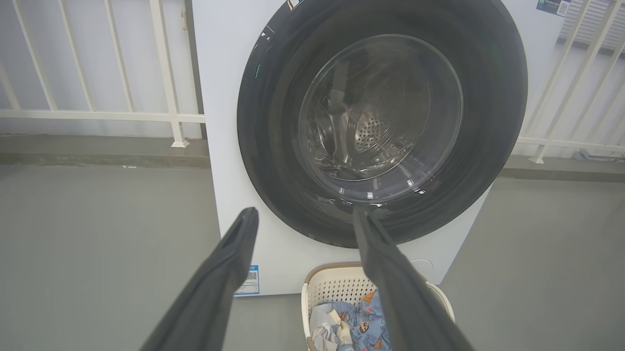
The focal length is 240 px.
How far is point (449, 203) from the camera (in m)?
0.466
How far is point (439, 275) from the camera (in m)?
0.648
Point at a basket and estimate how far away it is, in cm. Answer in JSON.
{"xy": [327, 292], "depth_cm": 57.2}
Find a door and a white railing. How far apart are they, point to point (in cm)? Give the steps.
Door: at (273, 146), depth ≈ 39.8 cm
White railing: at (97, 115), depth ≈ 103.9 cm
Difference across the image ≈ 91.0 cm
Depth difference = 103.9 - 39.8 = 64.1 cm
Distance = √(difference across the image² + depth difference²) = √(91.0² + 64.1²) = 111.3 cm
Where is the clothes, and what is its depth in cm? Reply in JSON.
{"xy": [362, 322], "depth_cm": 52.7}
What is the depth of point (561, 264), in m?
0.784
